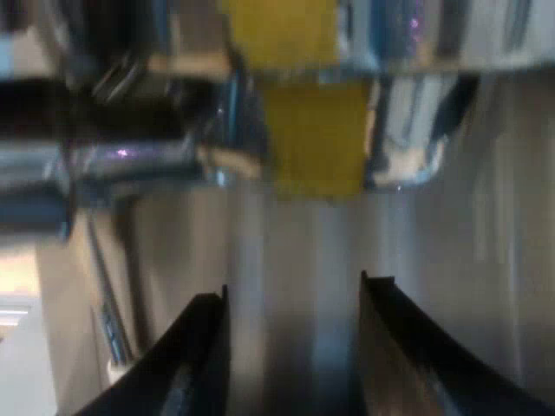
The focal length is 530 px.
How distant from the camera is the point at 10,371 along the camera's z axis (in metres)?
0.242

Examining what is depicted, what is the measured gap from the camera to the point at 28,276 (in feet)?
1.198

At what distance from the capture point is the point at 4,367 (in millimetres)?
244

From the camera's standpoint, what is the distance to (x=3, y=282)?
0.360 meters

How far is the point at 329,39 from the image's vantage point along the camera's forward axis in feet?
0.231

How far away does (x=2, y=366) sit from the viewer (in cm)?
24.5

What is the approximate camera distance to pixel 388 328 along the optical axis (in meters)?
0.098
